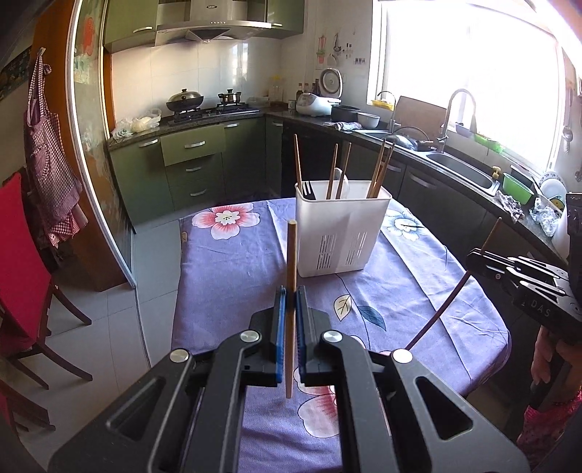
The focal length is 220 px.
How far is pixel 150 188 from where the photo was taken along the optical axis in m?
1.466

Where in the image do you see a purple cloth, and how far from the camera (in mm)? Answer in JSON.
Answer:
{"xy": [233, 277], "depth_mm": 391}

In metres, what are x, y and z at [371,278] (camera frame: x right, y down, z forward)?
(0.154, 0.075, 0.396)

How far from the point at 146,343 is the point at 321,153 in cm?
148.3

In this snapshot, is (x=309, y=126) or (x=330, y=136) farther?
(x=309, y=126)

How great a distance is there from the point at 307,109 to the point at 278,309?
163.8 centimetres

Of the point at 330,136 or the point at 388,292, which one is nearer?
the point at 388,292

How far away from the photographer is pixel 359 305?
34.9 centimetres

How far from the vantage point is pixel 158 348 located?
0.899 meters

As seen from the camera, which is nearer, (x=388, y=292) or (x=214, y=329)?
(x=214, y=329)

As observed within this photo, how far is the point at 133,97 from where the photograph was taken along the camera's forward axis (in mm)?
1336

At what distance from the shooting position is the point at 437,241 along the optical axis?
0.483 meters

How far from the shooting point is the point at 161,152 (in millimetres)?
1360

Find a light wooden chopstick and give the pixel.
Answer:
(291, 277)

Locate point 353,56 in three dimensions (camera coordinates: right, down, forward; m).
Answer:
(0.518, -1.456, 1.303)

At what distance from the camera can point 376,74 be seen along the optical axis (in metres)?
1.304

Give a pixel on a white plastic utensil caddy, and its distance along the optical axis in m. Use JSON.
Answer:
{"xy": [342, 233], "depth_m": 0.339}

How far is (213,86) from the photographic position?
172.4cm

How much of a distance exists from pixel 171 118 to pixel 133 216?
928 millimetres

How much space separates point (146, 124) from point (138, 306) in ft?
4.448
